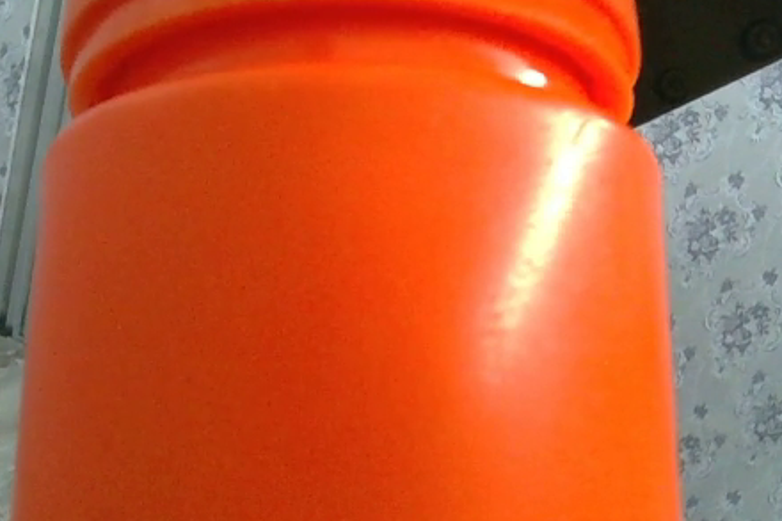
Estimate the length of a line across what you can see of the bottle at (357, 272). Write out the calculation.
Actual span ≈ 5.3 cm
Edge pixels: (36, 272), (663, 272)
Span in pixels = 663 − 36 = 627 px
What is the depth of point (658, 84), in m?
0.123
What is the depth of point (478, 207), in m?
0.048
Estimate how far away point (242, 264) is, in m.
0.048
